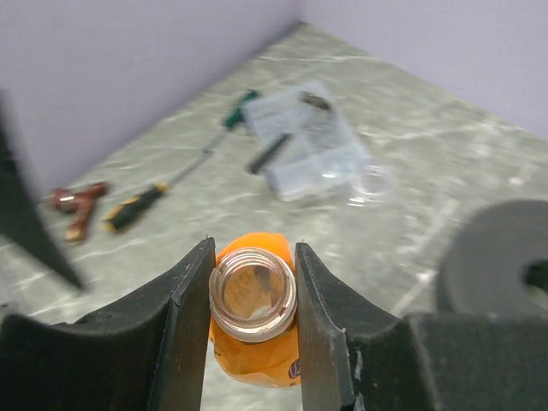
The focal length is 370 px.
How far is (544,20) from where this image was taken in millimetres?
452

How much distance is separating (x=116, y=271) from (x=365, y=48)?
58.1cm

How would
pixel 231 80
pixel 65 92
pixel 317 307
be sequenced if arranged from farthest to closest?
pixel 231 80 > pixel 65 92 > pixel 317 307

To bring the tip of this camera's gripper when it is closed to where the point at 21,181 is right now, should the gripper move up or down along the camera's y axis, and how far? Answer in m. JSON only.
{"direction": "up", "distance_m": 0.031}

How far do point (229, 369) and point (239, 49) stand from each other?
2.282 ft

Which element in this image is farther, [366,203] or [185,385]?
[366,203]

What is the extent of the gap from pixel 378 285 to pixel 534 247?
6.65 inches

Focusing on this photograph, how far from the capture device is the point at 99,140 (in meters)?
0.635

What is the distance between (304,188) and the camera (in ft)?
1.647

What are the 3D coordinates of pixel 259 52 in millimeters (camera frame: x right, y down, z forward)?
(-31, -316, 765)

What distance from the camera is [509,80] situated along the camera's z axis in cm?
52.7

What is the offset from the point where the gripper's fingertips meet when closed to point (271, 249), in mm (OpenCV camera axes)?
(7, 0, 1)

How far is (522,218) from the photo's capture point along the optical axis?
406mm

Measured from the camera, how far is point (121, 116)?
25.10 inches

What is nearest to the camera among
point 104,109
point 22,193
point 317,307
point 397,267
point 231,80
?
point 317,307

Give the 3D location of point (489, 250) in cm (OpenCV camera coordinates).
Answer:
(22.8, 4.7, 39.3)

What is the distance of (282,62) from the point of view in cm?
71.5

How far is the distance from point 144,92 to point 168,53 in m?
0.079

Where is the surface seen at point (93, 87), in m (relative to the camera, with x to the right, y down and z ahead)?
(-0.285, -0.186, 0.580)

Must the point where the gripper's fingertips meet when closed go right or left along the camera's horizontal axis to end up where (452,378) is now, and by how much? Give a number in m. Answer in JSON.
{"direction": "right", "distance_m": 0.022}

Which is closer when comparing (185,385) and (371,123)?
(185,385)

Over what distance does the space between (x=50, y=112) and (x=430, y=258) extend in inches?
22.92

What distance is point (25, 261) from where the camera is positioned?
0.551m

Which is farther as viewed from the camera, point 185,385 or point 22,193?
point 22,193

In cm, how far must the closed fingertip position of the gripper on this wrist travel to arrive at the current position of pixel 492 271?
33.2

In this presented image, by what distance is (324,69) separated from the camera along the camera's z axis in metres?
0.685

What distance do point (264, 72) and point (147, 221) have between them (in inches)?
14.10
